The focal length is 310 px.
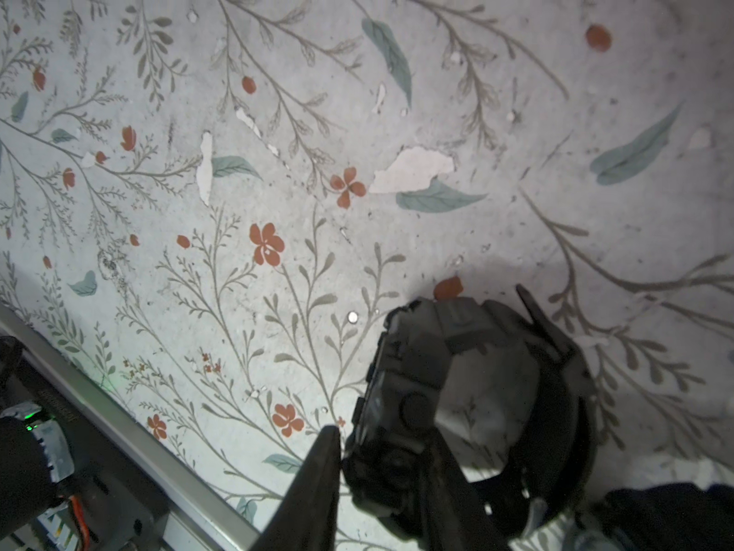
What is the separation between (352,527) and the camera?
141 mm

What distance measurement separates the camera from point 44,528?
9.83 inches

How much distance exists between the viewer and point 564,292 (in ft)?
0.32

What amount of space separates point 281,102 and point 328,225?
51mm

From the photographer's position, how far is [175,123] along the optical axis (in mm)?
151

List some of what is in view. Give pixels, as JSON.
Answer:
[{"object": "watch", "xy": [400, 372]}]

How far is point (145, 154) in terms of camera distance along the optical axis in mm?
161

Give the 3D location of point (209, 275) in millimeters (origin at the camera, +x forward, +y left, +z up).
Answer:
(154, 77, 0)

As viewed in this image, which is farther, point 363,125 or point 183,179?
point 183,179

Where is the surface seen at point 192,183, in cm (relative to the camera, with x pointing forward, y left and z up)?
(15.1, 8.4, 4.1)

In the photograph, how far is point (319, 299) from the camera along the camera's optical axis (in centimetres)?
13.2

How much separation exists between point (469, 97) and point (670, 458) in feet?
0.41

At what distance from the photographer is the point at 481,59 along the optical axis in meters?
0.10

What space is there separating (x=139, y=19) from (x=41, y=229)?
0.460 ft

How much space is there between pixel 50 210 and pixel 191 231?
0.383ft

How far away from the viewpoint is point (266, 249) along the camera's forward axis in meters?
0.14

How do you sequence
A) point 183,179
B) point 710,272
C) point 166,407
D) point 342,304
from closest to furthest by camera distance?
point 710,272
point 342,304
point 183,179
point 166,407

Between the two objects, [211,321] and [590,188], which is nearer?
[590,188]
